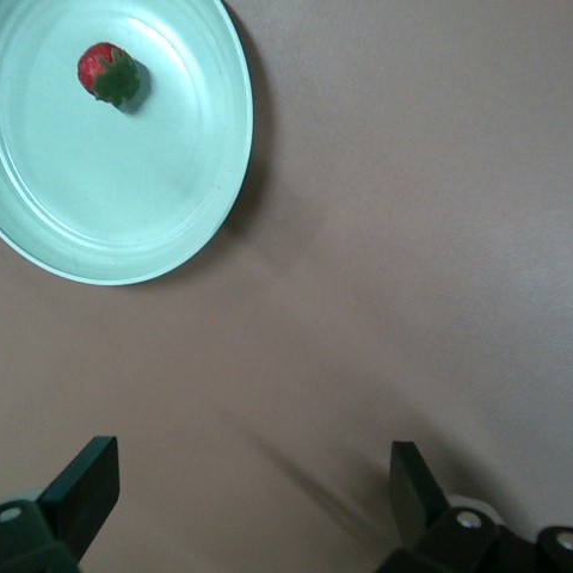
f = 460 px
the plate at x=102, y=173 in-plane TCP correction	Left: 105 mm, up: 125 mm.
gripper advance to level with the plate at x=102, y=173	139 mm.
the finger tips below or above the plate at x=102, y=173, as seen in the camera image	Below.
